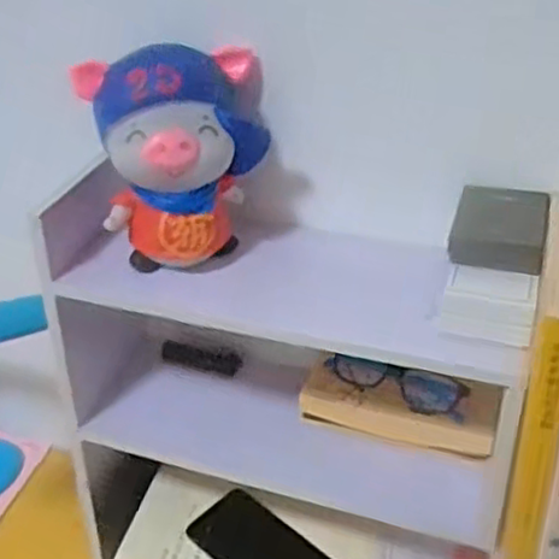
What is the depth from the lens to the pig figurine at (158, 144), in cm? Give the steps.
Edge pixels: (171, 43), (171, 269)
Actual span across the view: about 18.4 cm
Span in the image = 269 - 43 = 226 px
Focal length: about 790 px
Distance = focal length * actual span / span in the image = 790 * 18.4 / 226 = 64.3 cm
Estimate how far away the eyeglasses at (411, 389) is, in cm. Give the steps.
Edge pixels: (324, 363), (468, 392)
Actual span across the view: about 13.1 cm
Span in the image = sqrt((468 - 324)^2 + (392 - 363)^2) = 147 px
Distance = focal length * actual span / span in the image = 790 * 13.1 / 147 = 70.4 cm
